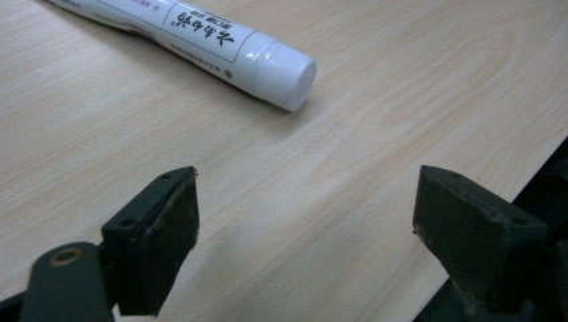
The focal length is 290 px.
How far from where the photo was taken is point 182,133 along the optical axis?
143 millimetres

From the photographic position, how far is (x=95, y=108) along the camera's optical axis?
0.484 feet

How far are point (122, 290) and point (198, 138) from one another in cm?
8.8

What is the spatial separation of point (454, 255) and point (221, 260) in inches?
3.20

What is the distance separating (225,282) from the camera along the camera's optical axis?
11.1cm

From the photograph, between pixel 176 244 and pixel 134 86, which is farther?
pixel 134 86

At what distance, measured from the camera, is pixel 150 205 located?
0.226 feet

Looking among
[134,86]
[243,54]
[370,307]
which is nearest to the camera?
[370,307]

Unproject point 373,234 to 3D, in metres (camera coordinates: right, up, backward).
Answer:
(0.038, -0.031, -0.123)

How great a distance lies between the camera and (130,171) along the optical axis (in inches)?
5.19

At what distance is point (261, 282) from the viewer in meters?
0.112

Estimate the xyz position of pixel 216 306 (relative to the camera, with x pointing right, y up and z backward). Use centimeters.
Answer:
(-2.5, -5.4, -10.7)

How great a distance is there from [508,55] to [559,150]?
0.069 m

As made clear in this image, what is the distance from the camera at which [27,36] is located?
170 mm

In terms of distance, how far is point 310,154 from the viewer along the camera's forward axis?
140 millimetres

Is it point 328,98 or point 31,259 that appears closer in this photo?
point 31,259

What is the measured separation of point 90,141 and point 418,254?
0.515 feet
